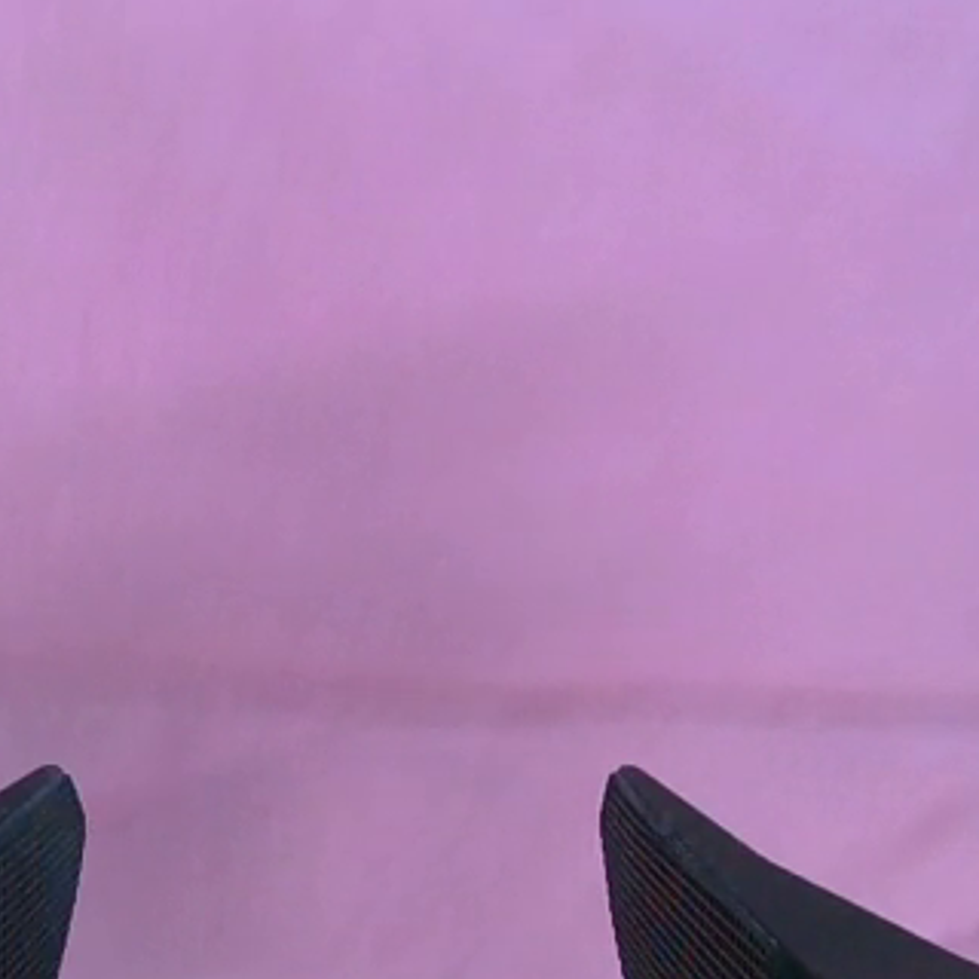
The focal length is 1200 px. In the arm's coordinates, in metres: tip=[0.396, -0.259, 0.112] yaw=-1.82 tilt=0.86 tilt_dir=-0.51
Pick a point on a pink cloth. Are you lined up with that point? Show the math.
Pink cloth: at (338, 377)
Where the gripper would land, going straight down: (220, 714)
Gap right in the picture ≈ 0.024 m
Gap up in the picture ≈ 0.067 m
Picture right, in the arm's axes = (cos(yaw), sin(yaw)) = (cos(-1.82), sin(-1.82)) = (-0.247, -0.969)
Picture up, in the arm's axes = (-sin(yaw), cos(yaw)) = (0.969, -0.247)
Move = gap right × picture right + gap up × picture up = 0.024 × (-0.247, -0.969) + 0.067 × (0.969, -0.247) = (0.059, -0.040) m
New position = tip + move = (0.396, -0.259) + (0.059, -0.040) = (0.455, -0.299) m
Length of the move = √(0.059² + (-0.040)²) = 0.071 m
Lined up (within 0.02 m)? 0.071 ≥ 0.02, so no
